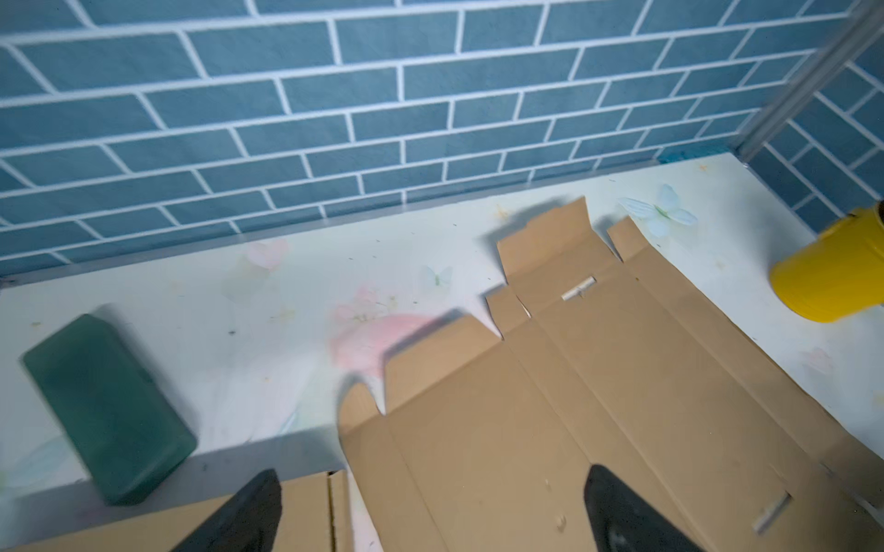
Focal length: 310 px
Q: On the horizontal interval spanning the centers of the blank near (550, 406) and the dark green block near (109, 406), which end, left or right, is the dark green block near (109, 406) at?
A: left
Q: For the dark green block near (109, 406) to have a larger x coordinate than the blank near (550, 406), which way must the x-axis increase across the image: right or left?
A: left
